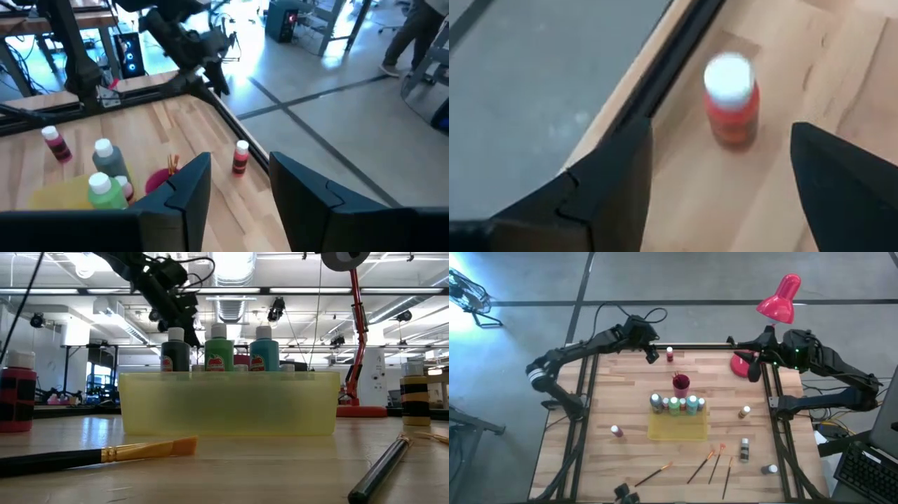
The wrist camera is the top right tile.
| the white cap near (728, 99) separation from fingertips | 10.8 cm |
